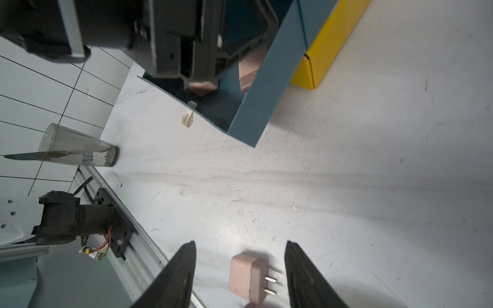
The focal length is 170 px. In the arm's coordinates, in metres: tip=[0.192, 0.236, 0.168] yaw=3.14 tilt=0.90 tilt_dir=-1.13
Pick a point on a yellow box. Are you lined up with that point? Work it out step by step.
Yellow box: at (328, 45)
Spot straight below the gripper: (296, 231)
Offset right in the picture: about 0.068 m
Offset up in the picture: about 0.209 m
Picture right, in the arm's axes = (cos(yaw), sin(yaw)) = (cos(3.14), sin(3.14)) = (-1.000, 0.002)
Picture up, in the arm's axes = (-sin(yaw), cos(yaw)) = (-0.002, -1.000)
Move = offset right * picture right + offset up * picture up = 0.068 * (-1.000, 0.002) + 0.209 * (-0.002, -1.000) = (-0.068, -0.209) m
Target = tip + move = (0.192, 0.236) + (-0.068, -0.209) = (0.124, 0.027) m
Distance to move = sqrt((-0.068)^2 + (-0.209)^2) = 0.220 m
Lined up (within 0.02 m)? 0.220 >= 0.02, so no
